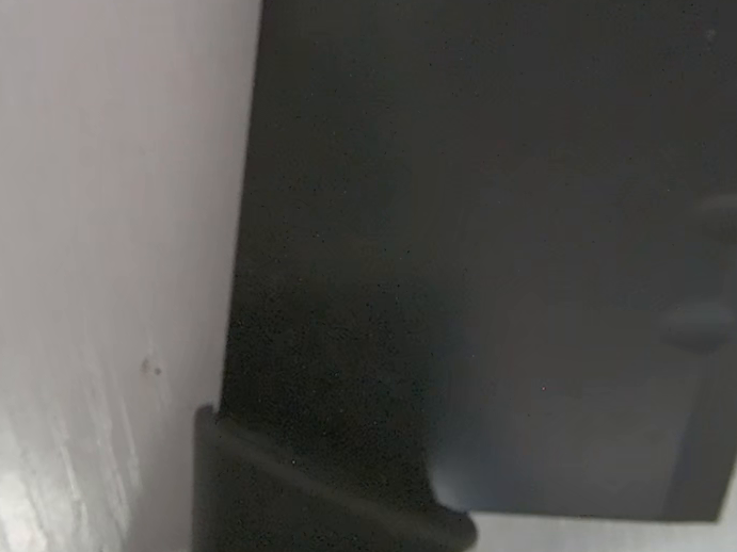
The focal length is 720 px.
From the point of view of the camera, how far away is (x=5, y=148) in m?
0.072

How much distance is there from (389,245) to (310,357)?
0.050 ft

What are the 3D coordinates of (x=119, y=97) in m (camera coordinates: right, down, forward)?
(-0.027, -0.018, 0.074)

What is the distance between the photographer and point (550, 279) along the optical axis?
3.62 inches

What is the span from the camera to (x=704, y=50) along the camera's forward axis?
0.292 ft

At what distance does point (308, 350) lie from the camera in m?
0.086

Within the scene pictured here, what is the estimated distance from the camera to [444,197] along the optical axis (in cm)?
8.6

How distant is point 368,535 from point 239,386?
20 mm

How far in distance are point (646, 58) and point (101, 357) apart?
2.75 inches

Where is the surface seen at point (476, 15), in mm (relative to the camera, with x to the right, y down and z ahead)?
(11, -27, 81)

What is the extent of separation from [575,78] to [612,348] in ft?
0.101

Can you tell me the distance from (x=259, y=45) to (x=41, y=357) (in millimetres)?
43

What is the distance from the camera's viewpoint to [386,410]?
0.091 metres

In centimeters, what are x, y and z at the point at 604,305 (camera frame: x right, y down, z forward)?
(2.6, 0.2, 9.5)

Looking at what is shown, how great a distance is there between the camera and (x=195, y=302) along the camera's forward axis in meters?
0.084

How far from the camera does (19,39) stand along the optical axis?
69 mm

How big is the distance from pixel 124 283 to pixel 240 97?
0.081 feet

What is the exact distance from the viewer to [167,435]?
3.51 inches
